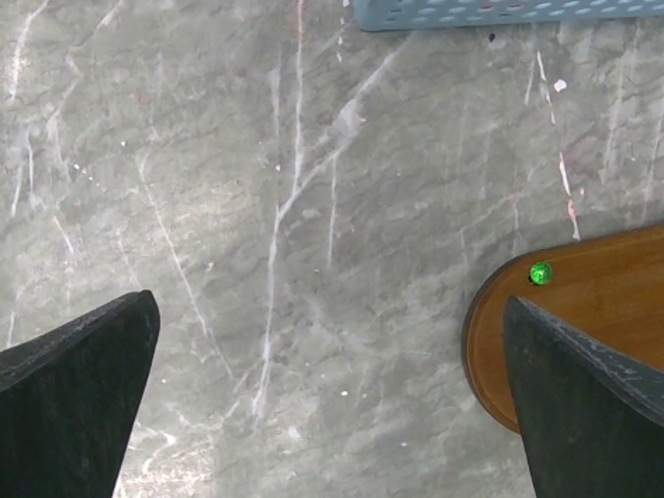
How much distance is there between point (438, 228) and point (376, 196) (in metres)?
0.039

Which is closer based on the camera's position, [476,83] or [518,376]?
[518,376]

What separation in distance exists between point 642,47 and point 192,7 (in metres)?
0.252

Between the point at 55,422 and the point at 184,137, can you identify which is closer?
the point at 55,422

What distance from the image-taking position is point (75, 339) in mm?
111

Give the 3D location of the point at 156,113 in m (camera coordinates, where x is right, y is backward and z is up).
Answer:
(-0.090, -0.314, 0.070)

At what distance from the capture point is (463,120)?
1.085ft

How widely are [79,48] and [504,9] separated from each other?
21.5 centimetres

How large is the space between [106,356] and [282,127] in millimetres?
217

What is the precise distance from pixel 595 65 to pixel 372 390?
8.74 inches

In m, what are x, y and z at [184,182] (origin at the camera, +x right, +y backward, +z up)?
(-0.076, -0.317, 0.035)

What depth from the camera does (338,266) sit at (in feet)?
1.073

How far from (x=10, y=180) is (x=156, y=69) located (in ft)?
0.302

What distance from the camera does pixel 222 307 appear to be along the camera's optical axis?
32.2 cm

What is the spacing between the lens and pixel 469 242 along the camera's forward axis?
13.15 inches

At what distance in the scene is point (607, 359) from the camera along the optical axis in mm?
100

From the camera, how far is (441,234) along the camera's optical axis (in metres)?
0.332

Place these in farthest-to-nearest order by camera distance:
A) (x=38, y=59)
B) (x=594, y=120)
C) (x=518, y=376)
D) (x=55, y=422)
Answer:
(x=594, y=120), (x=38, y=59), (x=518, y=376), (x=55, y=422)

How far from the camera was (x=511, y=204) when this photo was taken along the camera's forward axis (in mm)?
336

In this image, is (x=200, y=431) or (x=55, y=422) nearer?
(x=55, y=422)

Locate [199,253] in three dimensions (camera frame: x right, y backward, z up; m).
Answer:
(-0.069, -0.319, -0.002)

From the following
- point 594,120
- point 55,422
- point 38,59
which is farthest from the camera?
point 594,120

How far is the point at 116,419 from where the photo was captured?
5.05 inches
